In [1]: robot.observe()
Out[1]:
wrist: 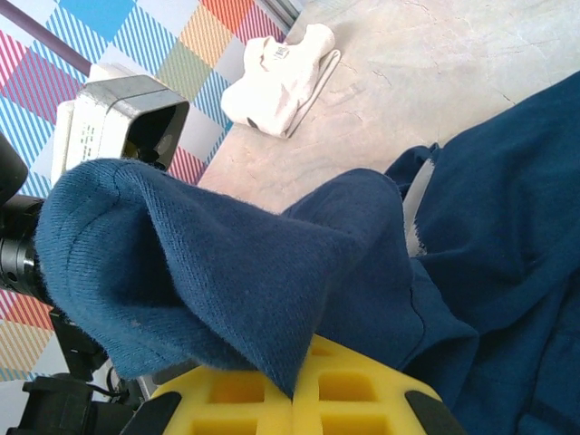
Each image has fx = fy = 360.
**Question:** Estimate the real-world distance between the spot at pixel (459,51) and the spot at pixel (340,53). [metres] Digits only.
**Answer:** 0.204

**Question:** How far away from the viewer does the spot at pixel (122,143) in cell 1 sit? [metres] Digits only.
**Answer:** 0.140

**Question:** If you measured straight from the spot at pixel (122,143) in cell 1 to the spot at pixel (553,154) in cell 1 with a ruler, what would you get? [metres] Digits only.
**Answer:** 0.268

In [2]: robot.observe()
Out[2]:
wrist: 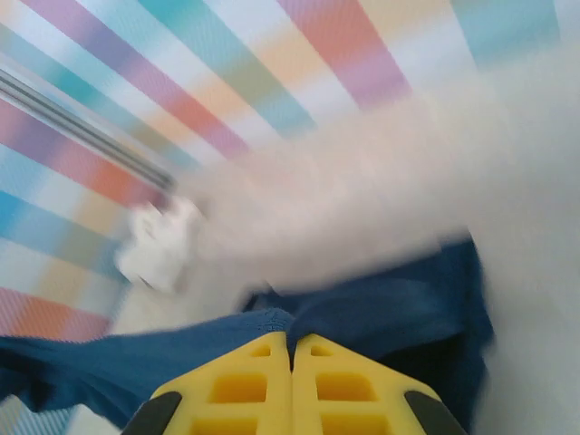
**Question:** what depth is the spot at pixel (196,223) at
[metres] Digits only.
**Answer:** 0.692

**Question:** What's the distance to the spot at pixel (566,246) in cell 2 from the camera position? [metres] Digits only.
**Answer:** 0.298

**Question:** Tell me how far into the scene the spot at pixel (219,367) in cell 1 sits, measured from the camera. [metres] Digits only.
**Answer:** 0.068

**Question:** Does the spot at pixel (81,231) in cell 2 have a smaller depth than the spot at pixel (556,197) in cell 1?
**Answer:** No

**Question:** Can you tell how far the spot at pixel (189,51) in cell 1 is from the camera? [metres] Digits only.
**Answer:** 0.701

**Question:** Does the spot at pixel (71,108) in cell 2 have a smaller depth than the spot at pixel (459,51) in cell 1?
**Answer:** No

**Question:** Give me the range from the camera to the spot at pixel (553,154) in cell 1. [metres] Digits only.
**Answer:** 0.241

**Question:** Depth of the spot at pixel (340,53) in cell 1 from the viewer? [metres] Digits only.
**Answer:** 0.535

